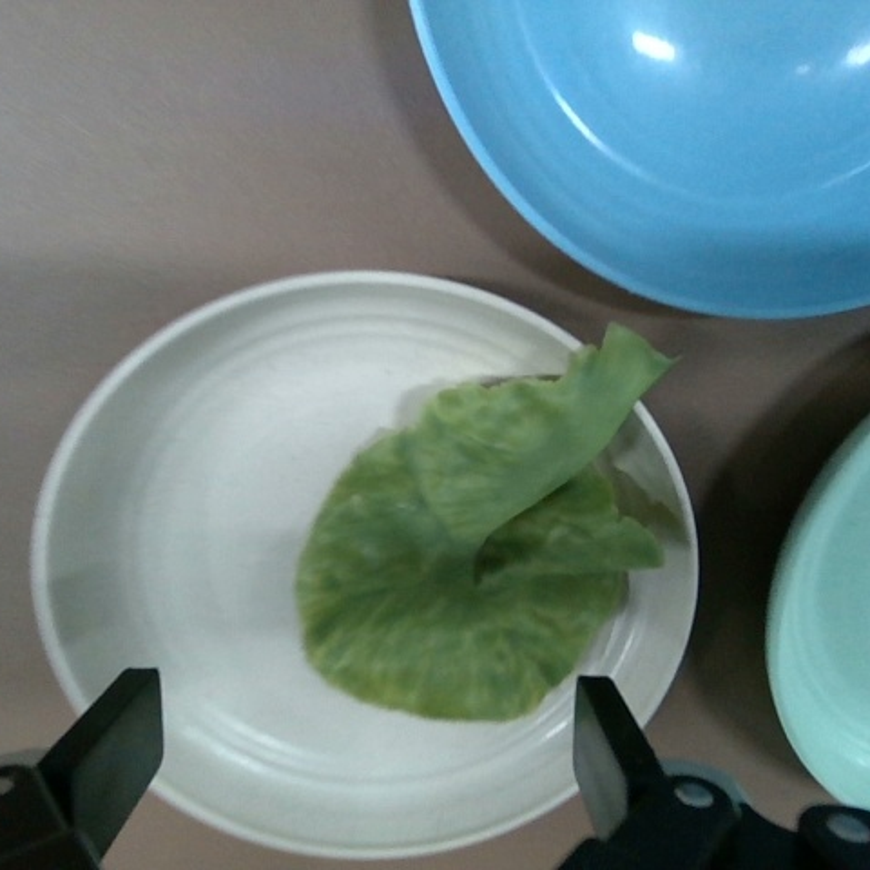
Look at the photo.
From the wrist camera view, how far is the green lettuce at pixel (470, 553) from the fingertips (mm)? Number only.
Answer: 63
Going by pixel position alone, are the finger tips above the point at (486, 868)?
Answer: yes
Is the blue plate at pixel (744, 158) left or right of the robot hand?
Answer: right
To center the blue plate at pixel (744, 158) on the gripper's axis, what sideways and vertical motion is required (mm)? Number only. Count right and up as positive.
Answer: [100, 137]
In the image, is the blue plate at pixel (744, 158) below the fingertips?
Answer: no
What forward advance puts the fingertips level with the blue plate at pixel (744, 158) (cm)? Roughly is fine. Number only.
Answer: 4
